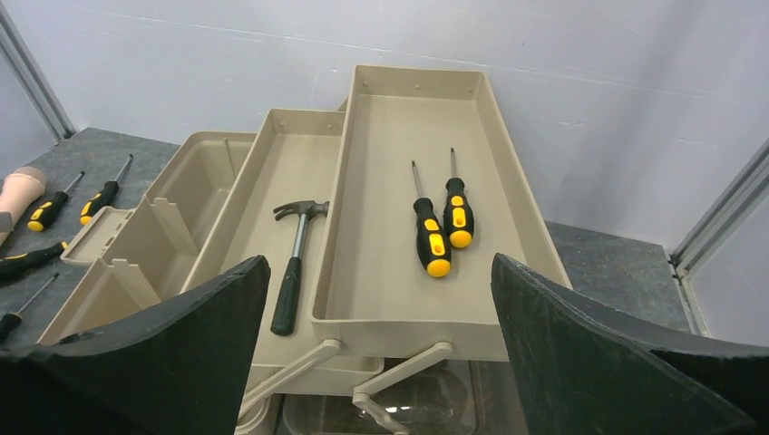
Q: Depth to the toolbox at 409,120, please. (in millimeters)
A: approximately 485 mm
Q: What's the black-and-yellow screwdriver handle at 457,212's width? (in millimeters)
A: approximately 24 mm
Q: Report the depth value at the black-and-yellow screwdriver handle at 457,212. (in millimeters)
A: approximately 327 mm
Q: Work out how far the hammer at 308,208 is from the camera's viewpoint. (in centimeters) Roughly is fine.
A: approximately 43 cm
